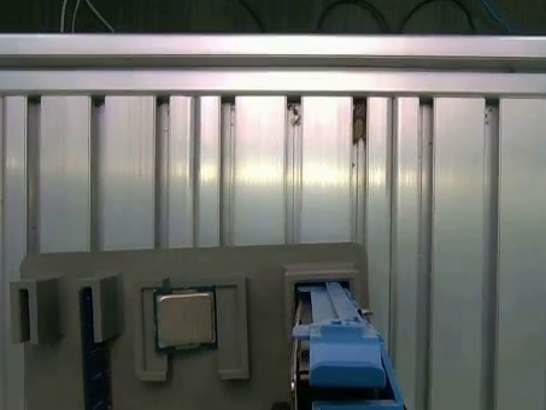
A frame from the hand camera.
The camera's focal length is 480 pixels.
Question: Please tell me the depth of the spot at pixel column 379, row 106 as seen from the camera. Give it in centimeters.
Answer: 29.2 centimeters

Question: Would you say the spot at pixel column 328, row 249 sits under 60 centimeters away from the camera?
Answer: yes

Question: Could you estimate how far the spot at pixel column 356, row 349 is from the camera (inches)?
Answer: 4.6 inches

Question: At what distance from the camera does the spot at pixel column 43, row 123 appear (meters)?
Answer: 0.306 meters

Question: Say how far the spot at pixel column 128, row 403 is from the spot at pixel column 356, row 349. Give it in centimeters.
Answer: 21.3 centimeters

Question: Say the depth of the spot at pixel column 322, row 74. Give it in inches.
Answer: 11.6 inches

